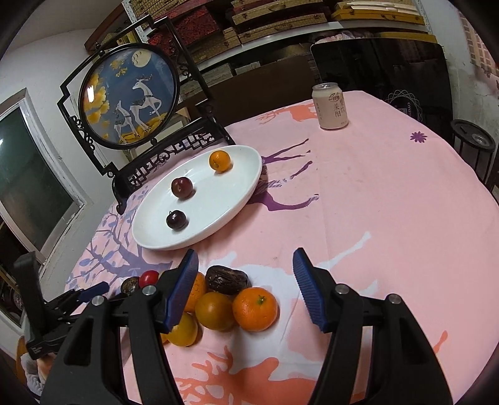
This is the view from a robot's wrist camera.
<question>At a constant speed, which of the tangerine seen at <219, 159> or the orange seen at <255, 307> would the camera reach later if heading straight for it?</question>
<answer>the tangerine</answer>
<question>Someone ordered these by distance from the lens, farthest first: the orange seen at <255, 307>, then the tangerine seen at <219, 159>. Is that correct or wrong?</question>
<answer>wrong</answer>
